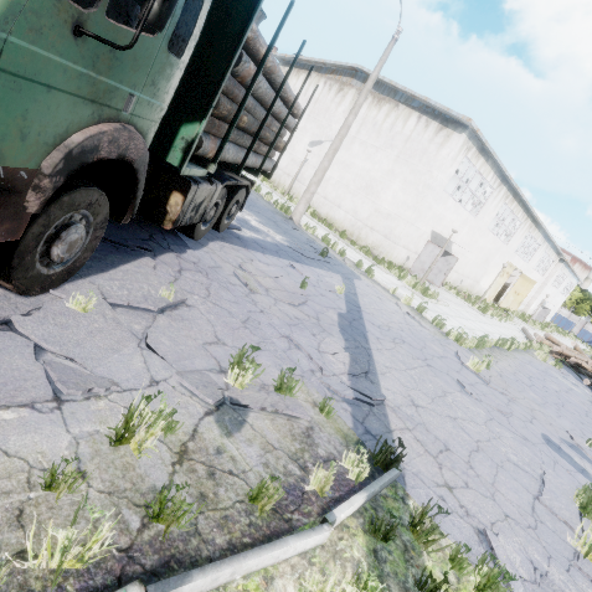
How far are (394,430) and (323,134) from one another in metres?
22.5

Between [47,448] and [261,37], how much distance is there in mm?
5045

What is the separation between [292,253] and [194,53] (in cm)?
757

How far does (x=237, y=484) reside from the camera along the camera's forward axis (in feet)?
11.1

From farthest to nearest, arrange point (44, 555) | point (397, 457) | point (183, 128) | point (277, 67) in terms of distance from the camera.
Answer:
point (277, 67) > point (183, 128) > point (397, 457) > point (44, 555)

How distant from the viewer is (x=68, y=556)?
2.30m

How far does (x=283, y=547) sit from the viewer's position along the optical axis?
2.91m

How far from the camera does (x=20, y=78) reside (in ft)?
8.29

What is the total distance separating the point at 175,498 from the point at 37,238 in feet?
8.50

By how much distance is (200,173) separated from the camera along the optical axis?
18.3 feet

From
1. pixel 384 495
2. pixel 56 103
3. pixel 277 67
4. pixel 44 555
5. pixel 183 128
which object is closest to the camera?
pixel 44 555

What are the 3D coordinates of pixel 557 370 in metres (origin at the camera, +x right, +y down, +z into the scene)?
(13.27, 3.73, 19.44)

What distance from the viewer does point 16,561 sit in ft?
7.42

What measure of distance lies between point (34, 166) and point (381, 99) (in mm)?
22521

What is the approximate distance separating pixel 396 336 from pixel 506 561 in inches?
230

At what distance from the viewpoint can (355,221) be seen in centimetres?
2210

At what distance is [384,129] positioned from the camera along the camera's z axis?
21508 millimetres

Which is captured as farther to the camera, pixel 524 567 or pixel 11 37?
pixel 524 567

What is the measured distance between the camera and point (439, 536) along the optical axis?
405 centimetres

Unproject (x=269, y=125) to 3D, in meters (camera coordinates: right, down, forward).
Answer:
(-0.54, -3.68, 8.40)

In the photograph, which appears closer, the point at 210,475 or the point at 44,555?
the point at 44,555

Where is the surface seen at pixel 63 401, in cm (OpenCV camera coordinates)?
(-178, 81, 328)

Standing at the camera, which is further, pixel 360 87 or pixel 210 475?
pixel 360 87
